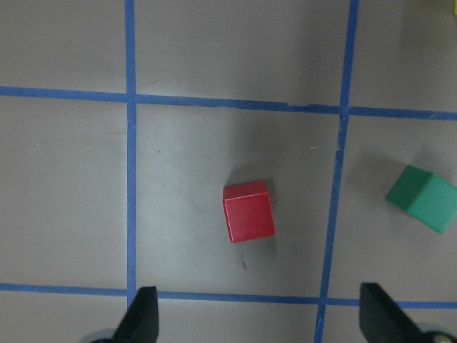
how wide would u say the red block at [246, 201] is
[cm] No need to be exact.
around 5cm
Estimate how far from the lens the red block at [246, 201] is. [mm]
around 345mm
